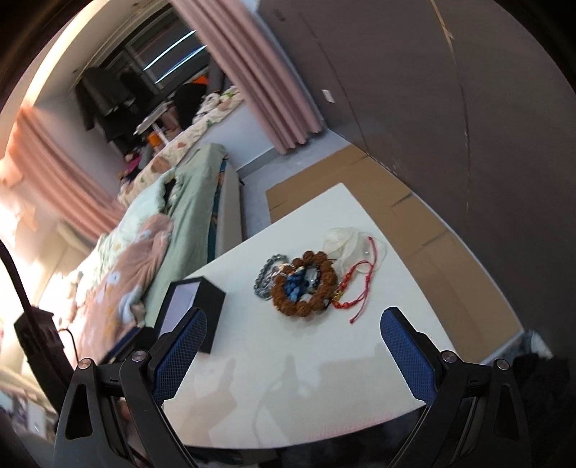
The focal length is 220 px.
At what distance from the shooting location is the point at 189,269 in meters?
0.576

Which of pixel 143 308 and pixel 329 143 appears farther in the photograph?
pixel 329 143

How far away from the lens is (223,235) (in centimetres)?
88.2

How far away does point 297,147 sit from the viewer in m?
1.663

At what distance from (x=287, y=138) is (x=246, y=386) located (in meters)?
1.599

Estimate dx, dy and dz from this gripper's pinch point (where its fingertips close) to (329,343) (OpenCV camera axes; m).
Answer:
(0.042, 0.071, 0.102)

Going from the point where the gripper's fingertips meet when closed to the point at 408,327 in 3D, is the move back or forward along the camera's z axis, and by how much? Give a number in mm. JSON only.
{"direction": "back", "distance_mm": 45}

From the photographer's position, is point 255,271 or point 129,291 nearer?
point 255,271

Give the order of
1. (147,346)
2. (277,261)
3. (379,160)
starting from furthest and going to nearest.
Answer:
(379,160) → (277,261) → (147,346)

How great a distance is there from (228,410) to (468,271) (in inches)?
28.81

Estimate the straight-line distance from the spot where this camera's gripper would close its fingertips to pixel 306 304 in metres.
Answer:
0.123

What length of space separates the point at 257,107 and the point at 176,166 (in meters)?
0.819

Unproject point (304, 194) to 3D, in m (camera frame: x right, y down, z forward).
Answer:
(0.072, -0.298, 1.210)

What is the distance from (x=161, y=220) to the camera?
2.468 ft

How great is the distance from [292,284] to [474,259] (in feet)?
2.163

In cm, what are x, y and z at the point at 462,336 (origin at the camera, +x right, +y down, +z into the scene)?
(48.1, 24.8, 45.0)

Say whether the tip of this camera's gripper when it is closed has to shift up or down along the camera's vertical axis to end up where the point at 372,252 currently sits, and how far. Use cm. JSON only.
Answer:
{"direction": "up", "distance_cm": 3.2}

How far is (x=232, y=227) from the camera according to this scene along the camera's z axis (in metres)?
1.022

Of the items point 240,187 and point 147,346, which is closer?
point 147,346

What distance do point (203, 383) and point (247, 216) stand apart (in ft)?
3.894

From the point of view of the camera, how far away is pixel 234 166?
5.626 ft

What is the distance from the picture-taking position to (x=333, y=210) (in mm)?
354

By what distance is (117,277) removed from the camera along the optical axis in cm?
55.1

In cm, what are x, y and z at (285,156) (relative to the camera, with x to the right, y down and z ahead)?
(-4.5, -73.8, 167.2)

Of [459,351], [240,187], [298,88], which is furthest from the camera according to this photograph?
[240,187]

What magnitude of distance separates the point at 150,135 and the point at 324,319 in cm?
197.6

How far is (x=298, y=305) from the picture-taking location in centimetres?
25.0
